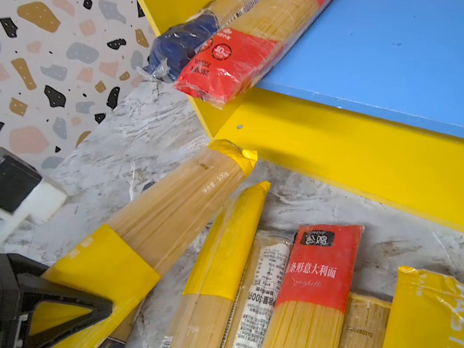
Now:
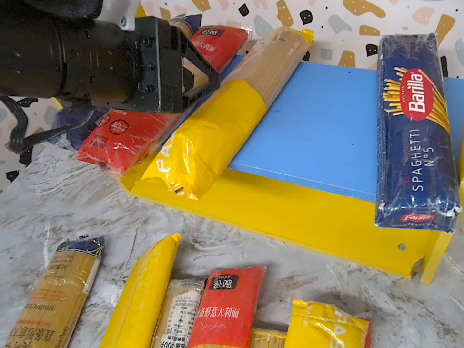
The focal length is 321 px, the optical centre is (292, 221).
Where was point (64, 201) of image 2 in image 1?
[149, 144]
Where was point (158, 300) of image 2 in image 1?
[246, 249]
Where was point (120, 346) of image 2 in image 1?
[206, 291]
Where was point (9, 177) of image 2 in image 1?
[97, 119]
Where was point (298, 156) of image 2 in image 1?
[429, 95]
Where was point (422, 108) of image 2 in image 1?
out of view
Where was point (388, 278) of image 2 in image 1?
out of view
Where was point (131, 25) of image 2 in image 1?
out of view
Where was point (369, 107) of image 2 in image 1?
out of view
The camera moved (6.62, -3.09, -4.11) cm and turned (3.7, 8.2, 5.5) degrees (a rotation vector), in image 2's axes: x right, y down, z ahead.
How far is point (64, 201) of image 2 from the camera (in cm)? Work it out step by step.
In image 1: (149, 144)
Lens distortion: small, but non-square pixels can throw off triangulation
Estimated depth ≈ 58.2 cm
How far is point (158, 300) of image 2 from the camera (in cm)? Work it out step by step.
In image 1: (246, 249)
Lens distortion: small, but non-square pixels can throw off triangulation
Estimated depth ≈ 40.7 cm
